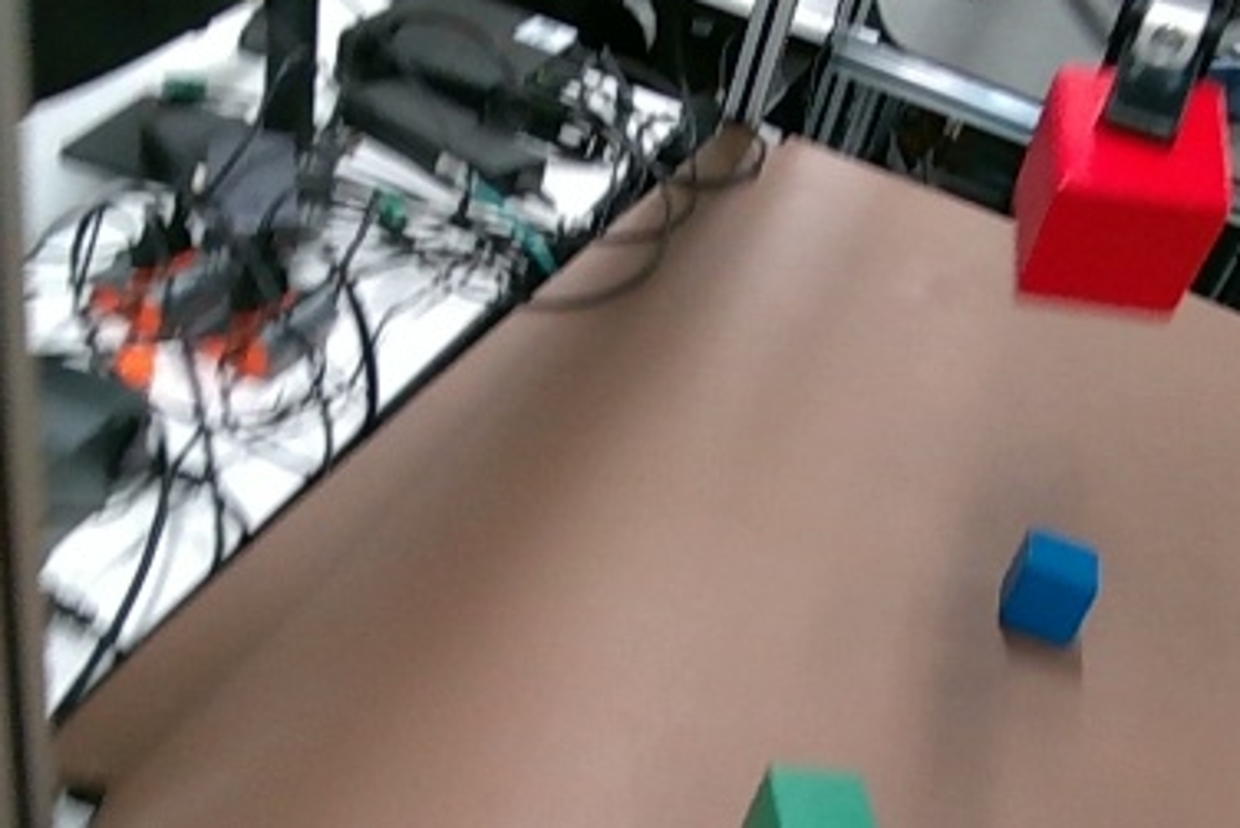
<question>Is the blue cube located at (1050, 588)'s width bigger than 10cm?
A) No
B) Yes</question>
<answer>A</answer>
